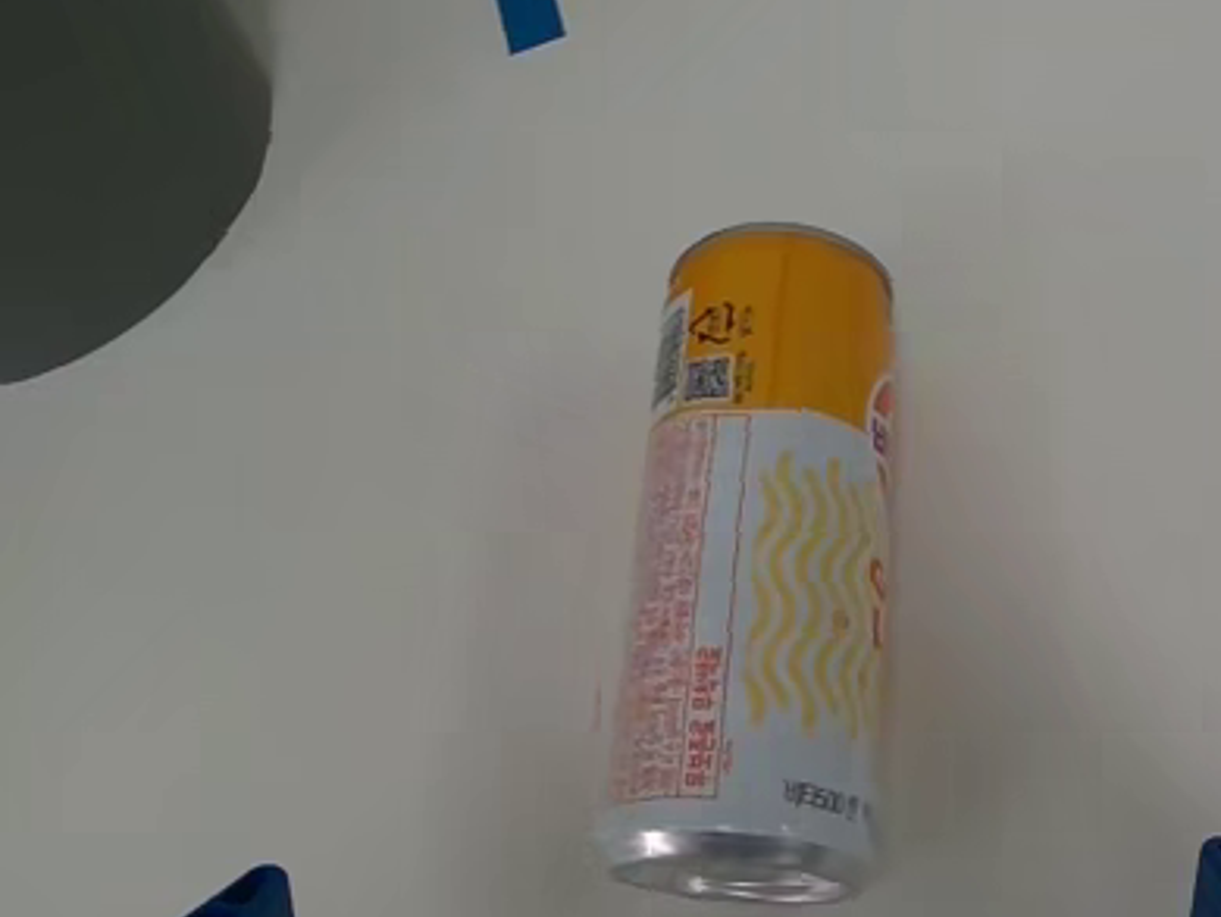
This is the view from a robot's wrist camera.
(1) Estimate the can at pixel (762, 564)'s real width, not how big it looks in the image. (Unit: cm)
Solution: 5.0 cm
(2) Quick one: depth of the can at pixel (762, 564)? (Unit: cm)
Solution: 22.9 cm
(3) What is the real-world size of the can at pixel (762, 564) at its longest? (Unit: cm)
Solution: 13.9 cm
